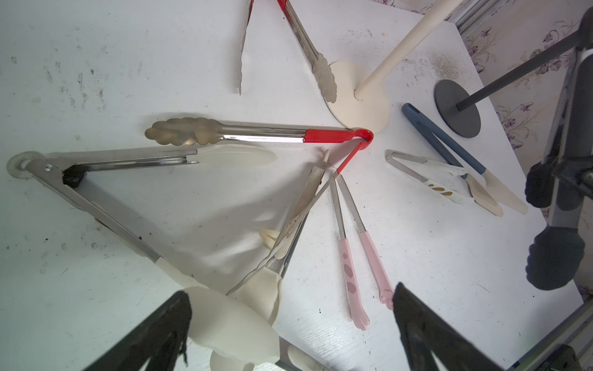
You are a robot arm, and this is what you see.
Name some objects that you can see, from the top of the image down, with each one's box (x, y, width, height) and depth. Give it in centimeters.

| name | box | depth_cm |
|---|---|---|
| cream paper towel holder | [326, 0, 136, 133] | 36.6 |
| dark gray stand | [434, 31, 146, 107] | 46.9 |
| metal tongs | [145, 117, 229, 137] | 22.8 |
| metal tongs | [385, 151, 89, 54] | 34.9 |
| pink tongs | [330, 175, 63, 155] | 24.3 |

